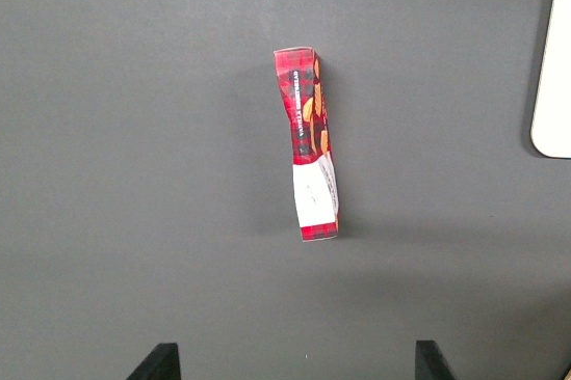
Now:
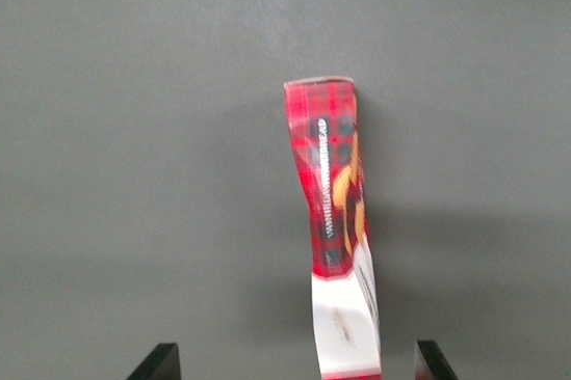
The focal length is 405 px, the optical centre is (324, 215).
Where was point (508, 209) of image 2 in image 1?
[420, 134]
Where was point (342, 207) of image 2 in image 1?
[309, 122]
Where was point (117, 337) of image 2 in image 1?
[164, 231]
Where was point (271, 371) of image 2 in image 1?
[270, 251]
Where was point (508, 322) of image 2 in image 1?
[425, 211]
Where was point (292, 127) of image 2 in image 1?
[279, 75]
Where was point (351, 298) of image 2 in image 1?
[316, 176]
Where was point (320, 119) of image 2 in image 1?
[295, 71]
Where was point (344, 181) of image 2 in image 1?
[309, 105]
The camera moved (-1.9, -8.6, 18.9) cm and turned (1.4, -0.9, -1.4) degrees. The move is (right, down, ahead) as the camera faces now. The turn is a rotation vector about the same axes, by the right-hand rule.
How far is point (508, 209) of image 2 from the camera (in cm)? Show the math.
In image 1: (420, 134)
Lens distortion: small
With the camera's turn undone = (420, 134) rotated by (-1.4, 0.9, 1.4) degrees = (428, 146)
Shift in x = 428 - 508 = -80 px
Pixels from centre = 428 - 324 = 104 px
Depth = (focal length * move right - pixels from centre * move ahead) / shift = (405 * (-1.9) - 104 * 18.9) / (-80) = (-769.5 - 1965.6) / (-80) = -2735.1 / (-80) = 34.2 cm
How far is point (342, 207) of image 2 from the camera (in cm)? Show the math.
In image 1: (309, 122)
Lens distortion: small
With the camera's turn undone = (309, 122) rotated by (-1.4, 0.9, 1.4) degrees = (318, 132)
Shift in y = 132 - 207 = -75 px
Pixels from centre = 132 - 215 = -83 px
Depth = (focal length * move down - pixels from centre * move ahead) / shift = (405 * (-8.6) - (-83) * 18.9) / (-75) = (-3483 - (-1568.7)) / (-75) = -1914.3 / (-75) = 25.5 cm
